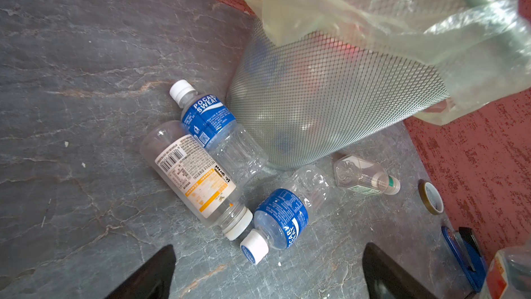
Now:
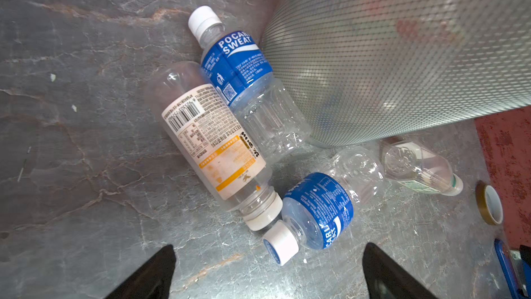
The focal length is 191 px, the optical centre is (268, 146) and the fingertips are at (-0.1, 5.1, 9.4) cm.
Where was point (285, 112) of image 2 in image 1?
[247, 147]
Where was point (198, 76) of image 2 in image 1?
[179, 130]
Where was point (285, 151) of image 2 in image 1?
[250, 175]
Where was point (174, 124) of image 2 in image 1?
[165, 166]
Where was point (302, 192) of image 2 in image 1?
[267, 204]
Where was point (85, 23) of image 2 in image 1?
[89, 101]
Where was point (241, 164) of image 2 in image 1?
[216, 188]
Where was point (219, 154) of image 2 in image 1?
[199, 184]
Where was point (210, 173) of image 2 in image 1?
[194, 198]
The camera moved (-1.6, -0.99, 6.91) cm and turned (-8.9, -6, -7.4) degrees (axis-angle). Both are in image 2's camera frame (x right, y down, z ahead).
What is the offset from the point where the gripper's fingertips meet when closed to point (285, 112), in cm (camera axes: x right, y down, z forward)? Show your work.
In image 1: (247, 147)
Lens distortion: small
Corrected for the turn = (247, 147) rotated by (8.9, 6, 7.4) degrees = (269, 116)
Shift in x = 269 − 285 = -16 px
Pixels from centre = 269 − 268 = 1 px
Depth = (focal length × move right − pixels from centre × move ahead) / shift = (191 × (-1.6) − 1 × 6.91) / (-16) = (-305.6 − 6.91) / (-16) = -312.51 / (-16) = 19.5 cm
Right of the camera ≈ 1.8 cm
Down from the camera ≈ -3.2 cm
From the fingertips = (right, down, depth) − fingertips = (1.8, -3.2, 19.5) − (-0.1, 5.1, 9.4) = (1.9, -8.3, 10.1) cm
Would closing now pinch that exact spot? no
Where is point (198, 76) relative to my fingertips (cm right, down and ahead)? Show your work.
In image 1: (179, 130)
Lens distortion: small, but non-square pixels can throw off triangulation
Depth by eye ≈ 15.9 cm
Right of the camera ≈ -5.9 cm
Down from the camera ≈ -5.4 cm
From the fingertips = (right, down, depth) − fingertips = (-5.9, -5.4, 15.9) − (-0.1, 5.1, 9.4) = (-5.8, -10.5, 6.5) cm
Would closing now pinch that exact spot? no
